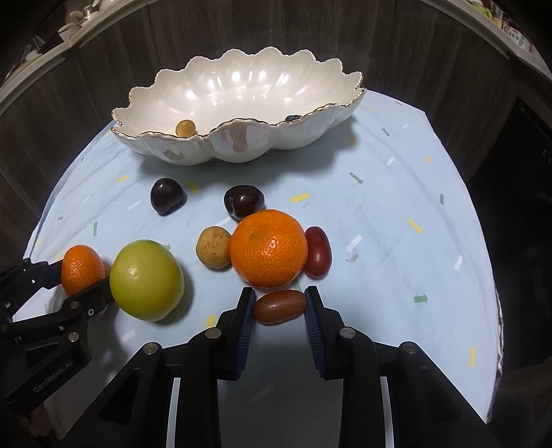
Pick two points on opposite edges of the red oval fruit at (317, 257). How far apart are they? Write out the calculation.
Real span ~ 3.3 cm
Endpoints: (317, 278), (318, 227)
Apparent span = sqrt((318 - 317)**2 + (278 - 227)**2) = 51 px
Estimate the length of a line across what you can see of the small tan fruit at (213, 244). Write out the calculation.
Real span ~ 2.7 cm
Endpoints: (213, 226), (213, 268)
Apparent span = 268 - 226 = 42 px
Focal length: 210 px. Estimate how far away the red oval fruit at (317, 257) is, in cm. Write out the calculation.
Depth = focal length * real span / apparent span = 210 * 3.3 / 51 = 13.6 cm
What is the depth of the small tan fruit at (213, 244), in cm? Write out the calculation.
Depth = focal length * real span / apparent span = 210 * 2.7 / 42 = 13.5 cm
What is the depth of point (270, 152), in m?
0.193
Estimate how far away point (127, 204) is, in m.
0.166
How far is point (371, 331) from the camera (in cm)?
11.2
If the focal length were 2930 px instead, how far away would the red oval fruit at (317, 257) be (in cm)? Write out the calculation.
Depth = focal length * real span / apparent span = 2930 * 3.3 / 51 = 189.6 cm
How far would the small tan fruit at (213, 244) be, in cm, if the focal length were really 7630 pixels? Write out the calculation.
Depth = focal length * real span / apparent span = 7630 * 2.7 / 42 = 490.5 cm
